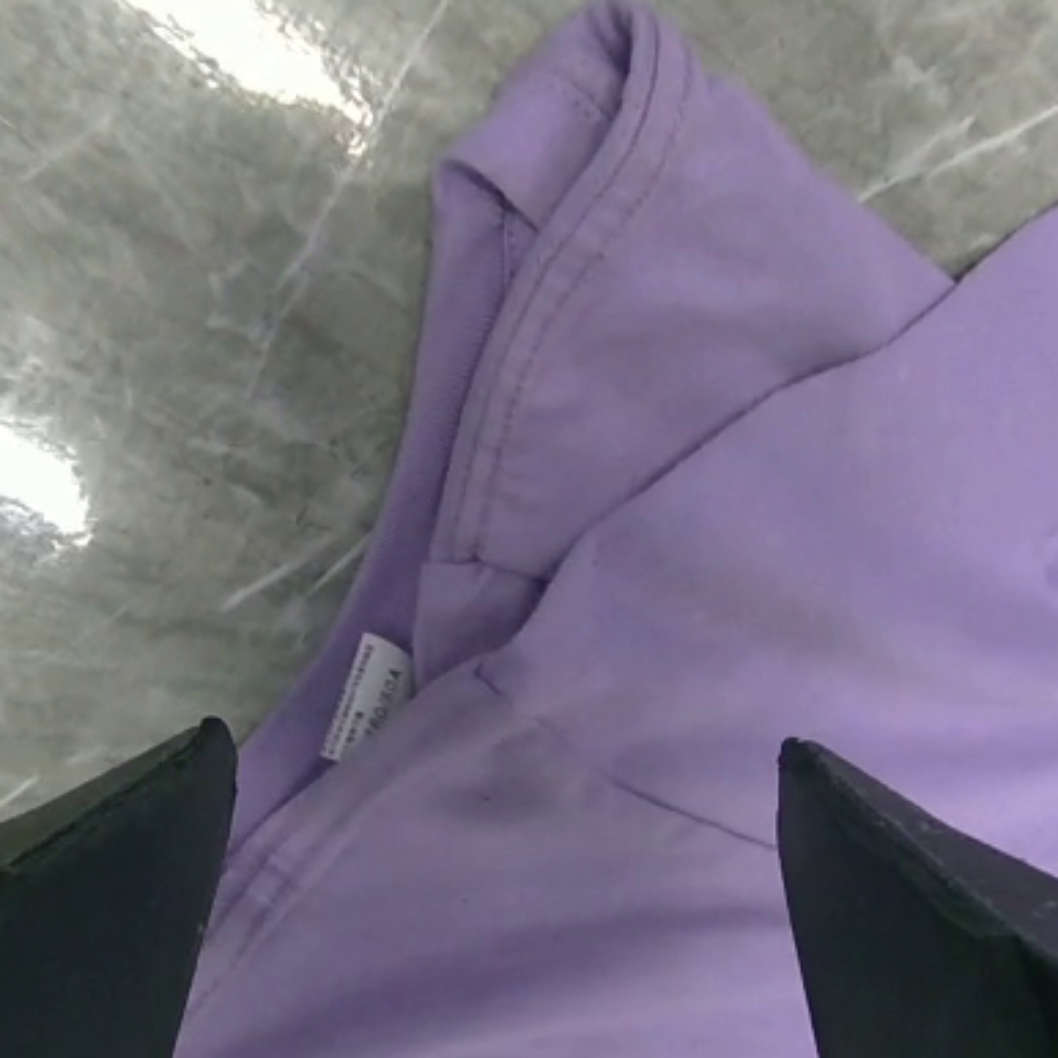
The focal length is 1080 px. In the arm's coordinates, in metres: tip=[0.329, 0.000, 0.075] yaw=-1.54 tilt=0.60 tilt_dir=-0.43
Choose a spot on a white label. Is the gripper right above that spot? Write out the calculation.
White label: at (379, 681)
Spot straight below the gripper: (424, 616)
Error right in the image: about -0.008 m
Error up in the image: about -0.014 m
Image right, in the arm's axes = (cos(yaw), sin(yaw)) = (cos(-1.54), sin(-1.54)) = (0.031, -1.000)
Image up, in the arm's axes = (-sin(yaw), cos(yaw)) = (1.000, 0.031)
Move = error right * image right + error up * image up = -0.008 * (0.031, -1.000) + (-0.014) * (1.000, 0.031) = (-0.014, 0.008) m
New position = tip + move = (0.329, 0.000) + (-0.014, 0.008) = (0.315, 0.008) m
Distance to move = sqrt((-0.014)^2 + 0.008^2) = 0.016 m
Lined up (within 0.02 m)? 0.016 < 0.02, so yes
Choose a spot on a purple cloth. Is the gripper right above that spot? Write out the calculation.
Purple cloth: at (1015, 535)
Spot straight below the gripper: (424, 616)
Error right in the image: about 0.129 m
Error up in the image: about 0.008 m
Image right, in the arm's axes = (cos(yaw), sin(yaw)) = (cos(-1.54), sin(-1.54)) = (0.031, -1.000)
Image up, in the arm's axes = (-sin(yaw), cos(yaw)) = (1.000, 0.031)
Move = error right * image right + error up * image up = 0.129 * (0.031, -1.000) + 0.008 * (1.000, 0.031) = (0.012, -0.129) m
New position = tip + move = (0.329, 0.000) + (0.012, -0.129) = (0.341, -0.129) m
Distance to move = sqrt(0.012^2 + (-0.129)^2) = 0.130 m
Lined up (within 0.02 m)? 0.130 >= 0.02, so no
